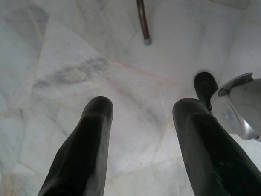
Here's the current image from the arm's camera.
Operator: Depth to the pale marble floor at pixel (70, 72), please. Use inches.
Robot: 27.9in, roughly.
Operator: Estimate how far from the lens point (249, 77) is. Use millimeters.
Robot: About 260mm from the camera.
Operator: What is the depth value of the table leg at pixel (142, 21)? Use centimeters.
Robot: Close to 54.5cm.
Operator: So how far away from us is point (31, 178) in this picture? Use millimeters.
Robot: I'd estimate 844mm.
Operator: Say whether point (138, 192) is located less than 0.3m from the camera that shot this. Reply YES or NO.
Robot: NO
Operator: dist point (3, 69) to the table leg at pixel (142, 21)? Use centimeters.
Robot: Estimated: 69.5cm.
